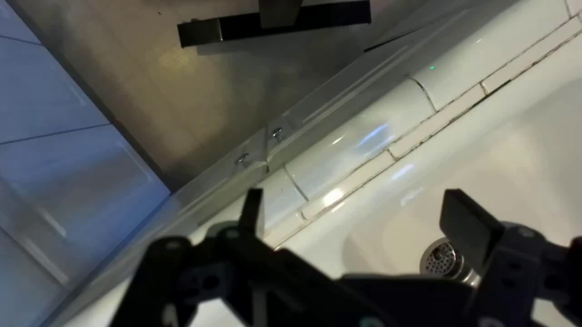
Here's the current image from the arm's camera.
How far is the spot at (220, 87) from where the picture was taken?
About 102.2 centimetres.
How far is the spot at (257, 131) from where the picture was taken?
About 105.7 centimetres.
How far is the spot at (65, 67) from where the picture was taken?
About 97.8 centimetres.
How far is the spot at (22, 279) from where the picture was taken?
About 54.4 centimetres.
